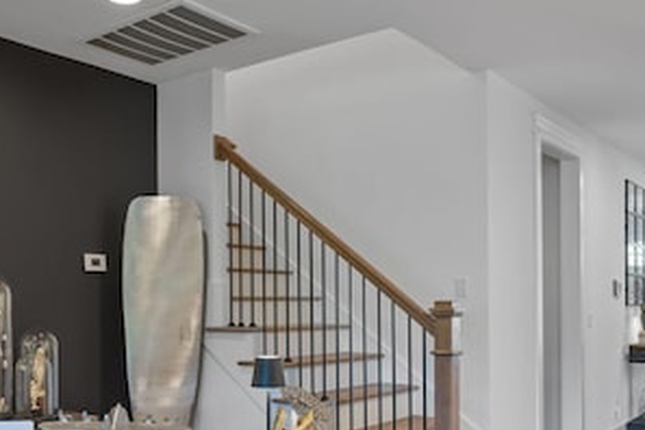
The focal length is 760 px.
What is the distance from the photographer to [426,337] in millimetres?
4447

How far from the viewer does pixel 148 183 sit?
4.43m

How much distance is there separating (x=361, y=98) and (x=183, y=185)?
1386mm

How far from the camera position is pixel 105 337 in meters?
4.04

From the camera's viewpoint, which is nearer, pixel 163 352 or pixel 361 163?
pixel 163 352

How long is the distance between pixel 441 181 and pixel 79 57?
2183 millimetres

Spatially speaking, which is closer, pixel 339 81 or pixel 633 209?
pixel 339 81

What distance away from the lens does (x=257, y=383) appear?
7.17 feet

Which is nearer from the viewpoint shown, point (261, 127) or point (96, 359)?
point (96, 359)

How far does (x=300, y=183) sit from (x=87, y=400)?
212 centimetres

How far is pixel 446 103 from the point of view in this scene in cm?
470

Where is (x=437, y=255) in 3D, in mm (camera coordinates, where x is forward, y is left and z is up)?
(4634, -679, -251)

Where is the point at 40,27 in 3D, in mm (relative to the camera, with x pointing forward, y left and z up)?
(3594, 1338, 881)

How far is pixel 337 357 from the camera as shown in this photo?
14.3 ft

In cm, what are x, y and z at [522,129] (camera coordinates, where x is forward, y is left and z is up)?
(506, -125, 52)

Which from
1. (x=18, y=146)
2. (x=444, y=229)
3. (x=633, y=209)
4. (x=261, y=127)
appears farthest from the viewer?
(x=633, y=209)

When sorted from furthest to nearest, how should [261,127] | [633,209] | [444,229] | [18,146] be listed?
1. [633,209]
2. [261,127]
3. [444,229]
4. [18,146]

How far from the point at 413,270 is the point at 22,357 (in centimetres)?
240

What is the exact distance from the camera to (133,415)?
4.04 m

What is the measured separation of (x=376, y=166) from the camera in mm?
4947

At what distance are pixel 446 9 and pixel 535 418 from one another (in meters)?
2.62

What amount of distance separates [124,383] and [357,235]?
1783 mm

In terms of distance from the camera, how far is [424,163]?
475cm
